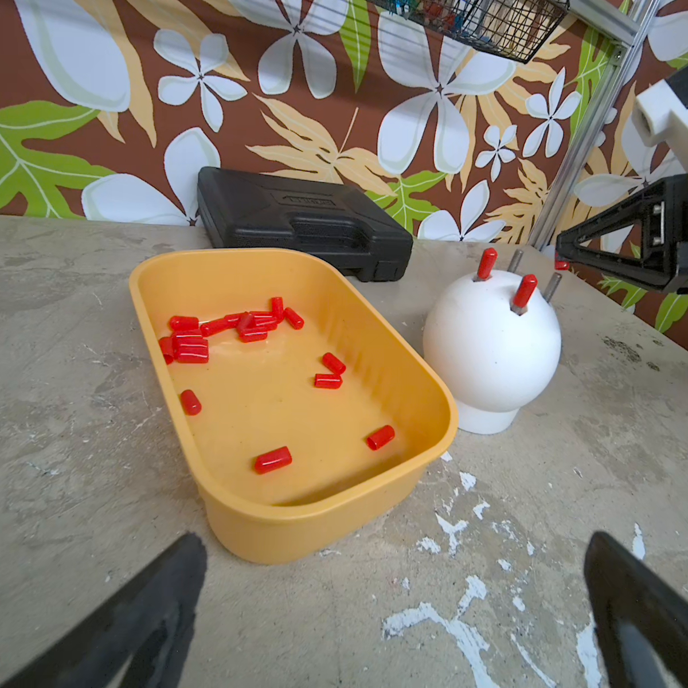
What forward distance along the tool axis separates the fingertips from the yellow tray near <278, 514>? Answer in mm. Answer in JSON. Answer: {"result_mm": 55}
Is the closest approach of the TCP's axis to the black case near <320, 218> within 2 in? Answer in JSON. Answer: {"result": false}
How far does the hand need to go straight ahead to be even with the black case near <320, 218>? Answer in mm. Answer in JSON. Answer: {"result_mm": 413}
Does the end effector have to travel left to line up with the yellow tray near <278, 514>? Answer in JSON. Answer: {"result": true}
